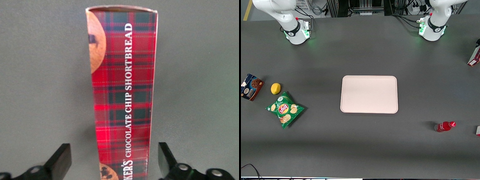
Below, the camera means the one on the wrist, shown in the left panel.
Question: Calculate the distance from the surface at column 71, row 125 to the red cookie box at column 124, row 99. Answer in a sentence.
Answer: I get 12.5cm.

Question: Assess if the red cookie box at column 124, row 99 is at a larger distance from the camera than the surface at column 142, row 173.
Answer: no

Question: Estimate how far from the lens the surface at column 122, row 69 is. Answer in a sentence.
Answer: The camera is 10.0cm from the surface at column 122, row 69.

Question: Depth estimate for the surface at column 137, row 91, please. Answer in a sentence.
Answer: The depth is 10.5cm.

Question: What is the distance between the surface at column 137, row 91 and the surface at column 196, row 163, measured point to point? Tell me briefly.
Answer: Around 21.0cm.

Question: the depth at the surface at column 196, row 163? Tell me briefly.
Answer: Somewhere near 24.4cm.

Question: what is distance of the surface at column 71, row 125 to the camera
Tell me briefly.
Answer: 20.6cm.

